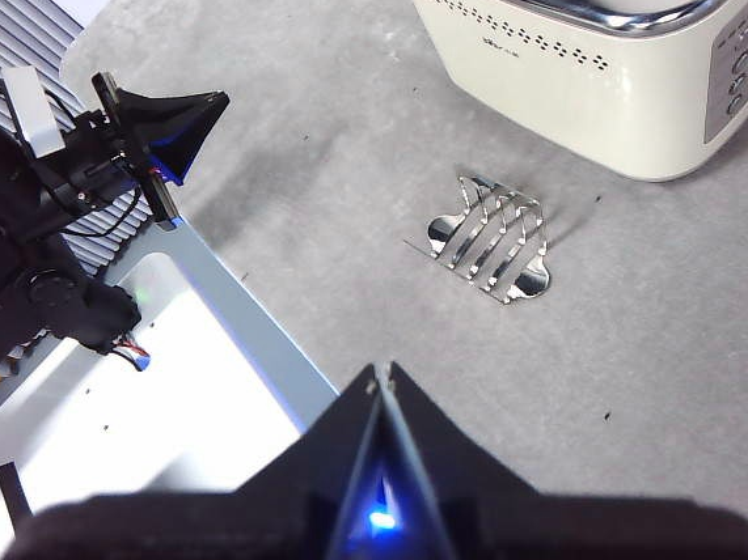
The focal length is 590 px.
(1) Q: lateral offset of the toaster from the end effector's fingertips. Measure in cm.
Solution: 13.3 cm right.
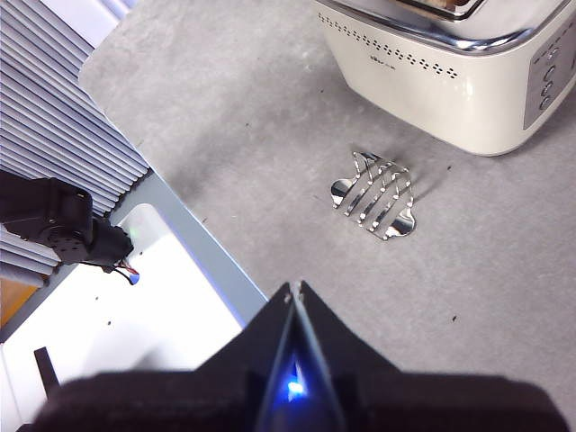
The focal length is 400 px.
(2) Q: lateral offset of the toaster from the end effector's fingertips. Measure in cm.
Solution: 13.9 cm right.
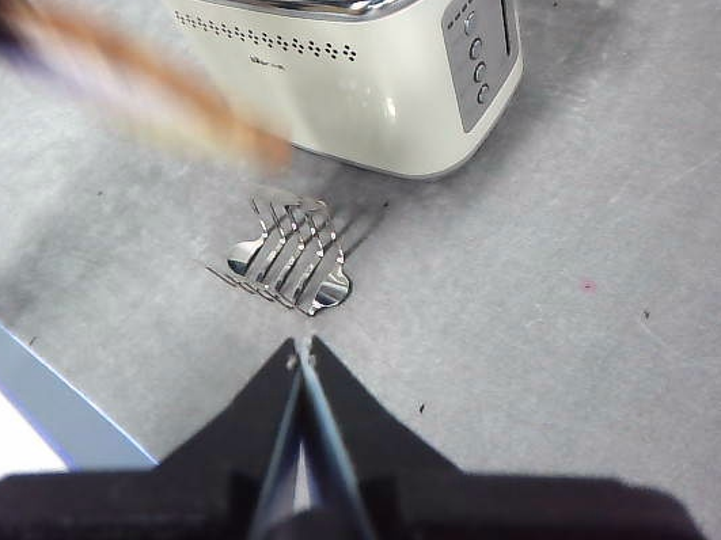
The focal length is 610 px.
(3) Q: lateral offset of the toaster from the end effector's fingertips. Measure in cm.
Solution: 3.2 cm right.
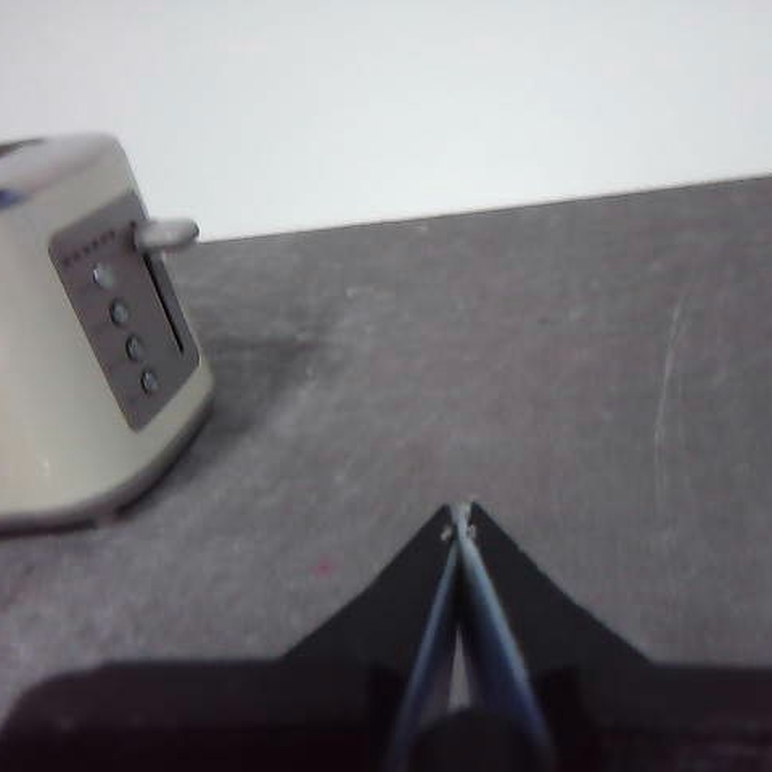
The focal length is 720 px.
(4) Q: lateral offset of the toaster from the end effector's fingertips. Measure in cm.
Solution: 18.4 cm left.
